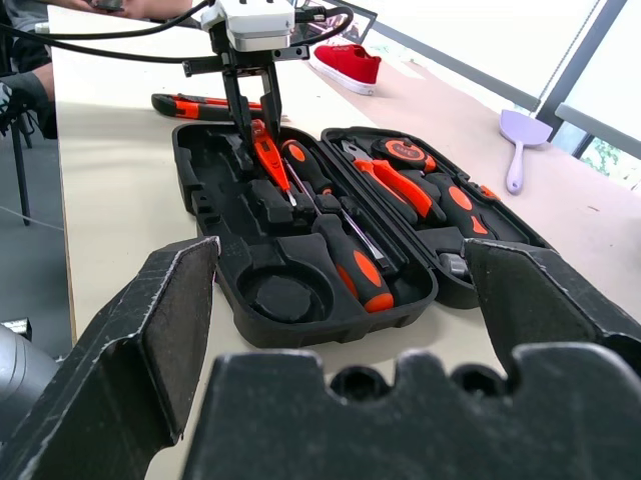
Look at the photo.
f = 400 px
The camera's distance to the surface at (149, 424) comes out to 6.4 centimeters.
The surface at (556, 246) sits 41.2 centimeters from the camera.
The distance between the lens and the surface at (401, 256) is 28.1 centimeters.
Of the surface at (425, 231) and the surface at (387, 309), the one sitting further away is the surface at (425, 231).
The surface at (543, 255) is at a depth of 7.5 centimeters.
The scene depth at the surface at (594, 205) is 52.6 centimeters.
